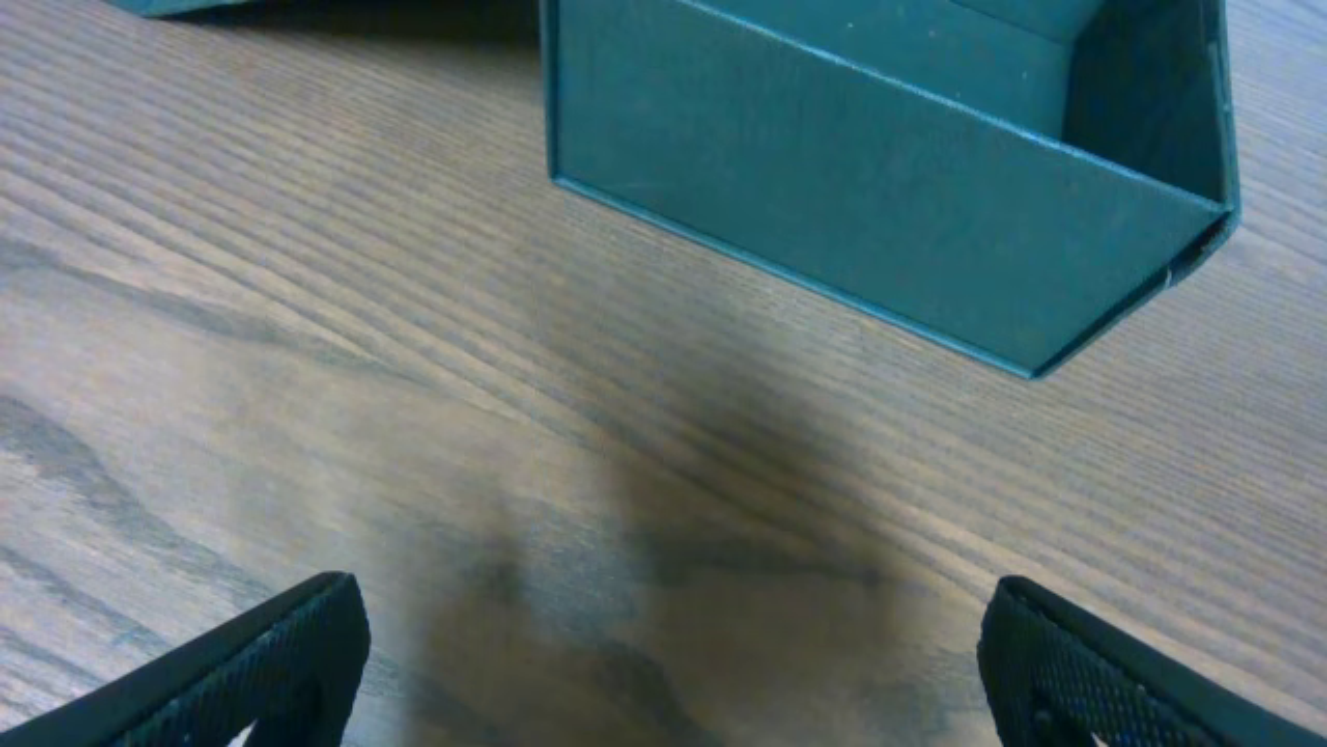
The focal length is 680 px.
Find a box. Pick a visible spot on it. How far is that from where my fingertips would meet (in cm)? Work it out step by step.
Where the fingertips would meet: at (662, 612), depth ≈ 9.5 cm
Box: at (956, 158), depth ≈ 16.9 cm
Forward = object depth − fingertip depth = 16.9 − 9.5 = 7.4 cm
Right of the fingertips ≈ 7.3 cm
Down from the fingertips ≈ -8.8 cm
Straight-line distance = √(forward² + right² + down²) = √(7.4² + 7.3² + (-8.8)²) = 13.6 cm
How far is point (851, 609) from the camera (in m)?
0.18
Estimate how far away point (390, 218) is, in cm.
21.9
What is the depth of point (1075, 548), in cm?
20.0
